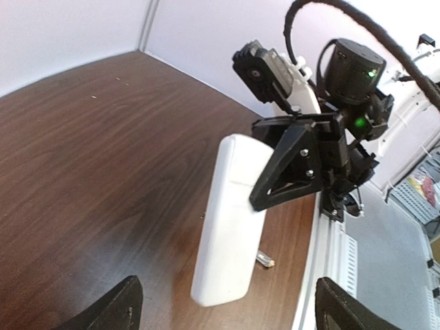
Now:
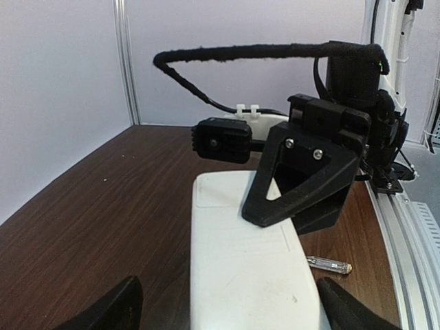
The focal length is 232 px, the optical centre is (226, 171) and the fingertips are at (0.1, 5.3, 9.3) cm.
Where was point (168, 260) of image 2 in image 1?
[128, 198]
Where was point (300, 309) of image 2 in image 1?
[240, 289]
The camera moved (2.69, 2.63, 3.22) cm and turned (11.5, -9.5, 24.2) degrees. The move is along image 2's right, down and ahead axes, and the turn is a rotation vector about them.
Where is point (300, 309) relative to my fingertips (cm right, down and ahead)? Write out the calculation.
Match in image 1: (240, 289)
Lens distortion: too large to triangulate
Estimated depth: about 7.3 cm
Right of the camera: about 2.8 cm
Down from the camera: about 5.1 cm
From the fingertips = (right, down, depth) - fingertips = (2.8, 5.1, 7.3) - (0.1, 5.3, 9.3) = (2.7, -0.2, -2.0) cm
Between the fingers? maybe
